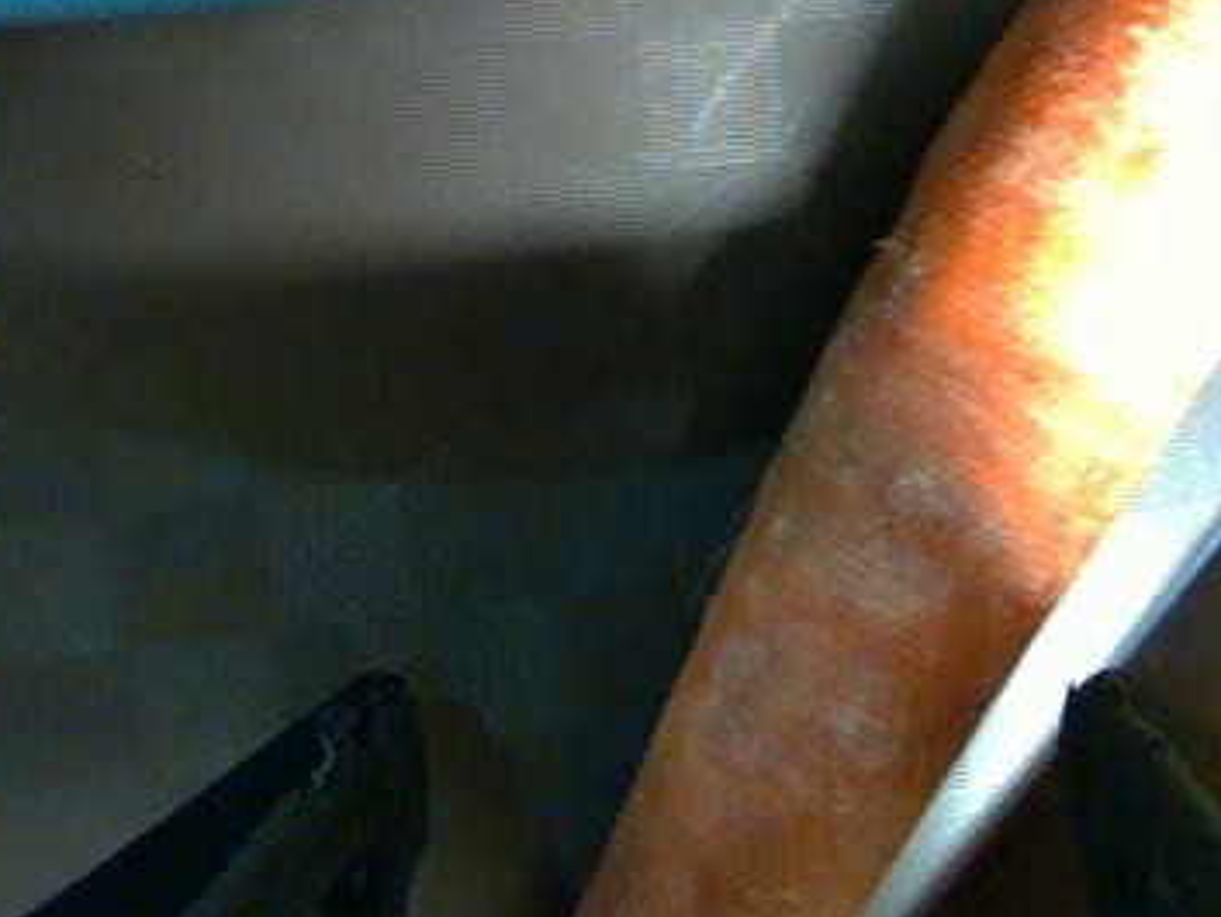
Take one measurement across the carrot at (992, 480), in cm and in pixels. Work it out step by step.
Physical span: about 2.4 cm
Opposite edges: (819, 376), (1094, 541)
Span in pixels = sqrt((1094 - 819)^2 + (541 - 376)^2) = 321 px
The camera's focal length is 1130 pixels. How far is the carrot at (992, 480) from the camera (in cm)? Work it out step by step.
Depth = focal length * physical span / span in pixels = 1130 * 2.4 / 321 = 8.4 cm
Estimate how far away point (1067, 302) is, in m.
0.080
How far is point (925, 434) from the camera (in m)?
0.082
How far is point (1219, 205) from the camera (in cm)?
8.1
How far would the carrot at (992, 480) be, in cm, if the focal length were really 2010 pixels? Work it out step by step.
Depth = focal length * physical span / span in pixels = 2010 * 2.4 / 321 = 15.0 cm
